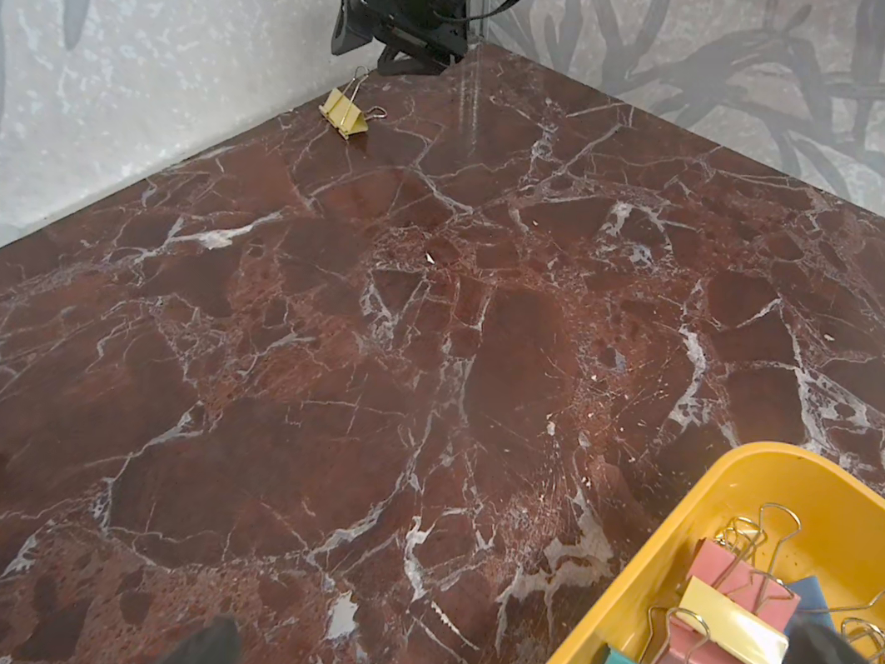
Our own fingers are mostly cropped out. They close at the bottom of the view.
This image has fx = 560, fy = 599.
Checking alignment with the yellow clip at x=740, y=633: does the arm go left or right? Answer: From what I can see, right.
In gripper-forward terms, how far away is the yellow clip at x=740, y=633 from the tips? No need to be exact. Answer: 116 millimetres along the approach axis.
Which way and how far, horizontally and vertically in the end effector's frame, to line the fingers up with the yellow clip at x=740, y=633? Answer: You'd move 112 millimetres to the right and 152 millimetres down.
